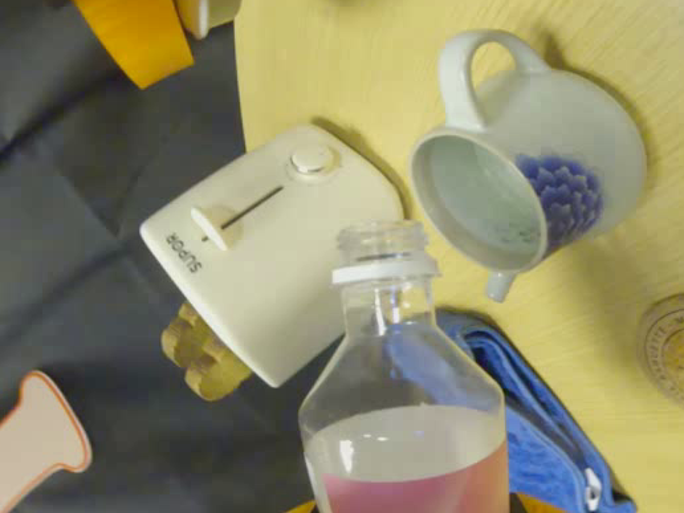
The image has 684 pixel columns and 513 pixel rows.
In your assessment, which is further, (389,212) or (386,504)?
(389,212)

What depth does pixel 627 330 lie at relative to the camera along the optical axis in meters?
0.21

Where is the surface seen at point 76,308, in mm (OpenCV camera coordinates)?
(-308, 52, 417)

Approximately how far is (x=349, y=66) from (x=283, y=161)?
9.0 centimetres

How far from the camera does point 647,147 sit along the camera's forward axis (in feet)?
0.49

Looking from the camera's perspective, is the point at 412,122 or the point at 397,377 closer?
the point at 397,377

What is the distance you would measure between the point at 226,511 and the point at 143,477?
0.10 meters

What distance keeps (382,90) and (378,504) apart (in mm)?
264

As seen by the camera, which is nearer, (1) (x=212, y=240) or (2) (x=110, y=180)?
(1) (x=212, y=240)

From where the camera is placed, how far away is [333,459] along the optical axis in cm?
9.6

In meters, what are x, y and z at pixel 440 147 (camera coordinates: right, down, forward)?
(0.037, -0.050, 0.161)

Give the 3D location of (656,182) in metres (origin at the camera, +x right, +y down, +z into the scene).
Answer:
(0.141, -0.046, 0.154)

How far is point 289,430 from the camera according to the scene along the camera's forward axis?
0.40 m

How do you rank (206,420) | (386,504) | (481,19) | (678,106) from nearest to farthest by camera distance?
1. (386,504)
2. (678,106)
3. (481,19)
4. (206,420)

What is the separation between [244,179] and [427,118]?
13.1cm

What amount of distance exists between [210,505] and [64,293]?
31.3cm

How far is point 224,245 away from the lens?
26.2cm

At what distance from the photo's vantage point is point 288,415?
0.41m

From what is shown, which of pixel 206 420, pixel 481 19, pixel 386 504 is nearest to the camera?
pixel 386 504

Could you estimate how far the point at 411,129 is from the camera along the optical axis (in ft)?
0.88

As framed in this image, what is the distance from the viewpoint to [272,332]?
272mm

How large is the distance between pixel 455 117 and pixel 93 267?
0.45 meters

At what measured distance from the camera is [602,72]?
0.14 m
